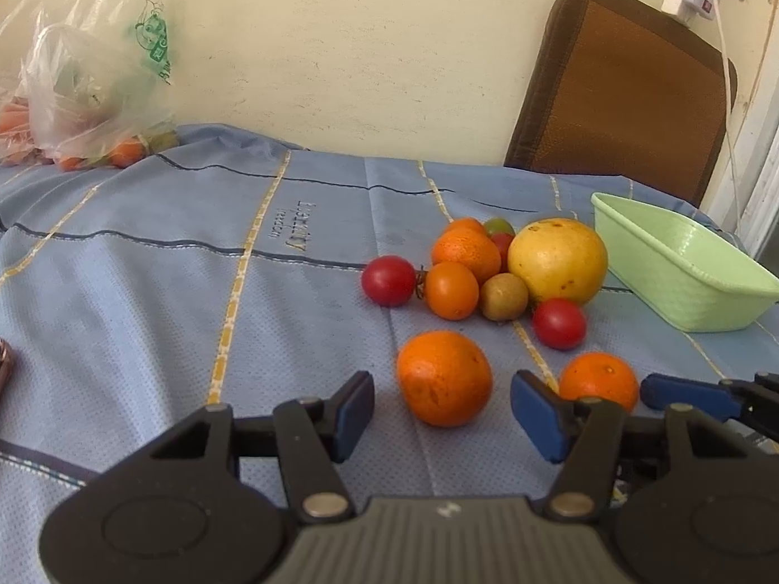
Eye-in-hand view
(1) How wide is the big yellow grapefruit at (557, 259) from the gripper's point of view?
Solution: I'd say 0.061 m.
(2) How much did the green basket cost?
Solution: Can't tell from the photo.
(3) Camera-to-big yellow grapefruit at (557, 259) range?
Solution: I'd estimate 0.230 m.
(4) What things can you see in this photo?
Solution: Various fruits, a green basket, plastic bags, a brown chair back, a blue cloth and gripper parts.
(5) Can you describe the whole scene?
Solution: A group of small round fruits in red, orange, yellow and green sits on a blue cloth with yellow and dark lines. A light green basket and a brown chair back are on the right, and clear plastic bags with produce are at the far left. Black gripper parts with blue pads reach in from the bottom, on either side of an orange fruit.
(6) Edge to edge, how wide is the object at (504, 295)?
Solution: Probably around 0.028 m.
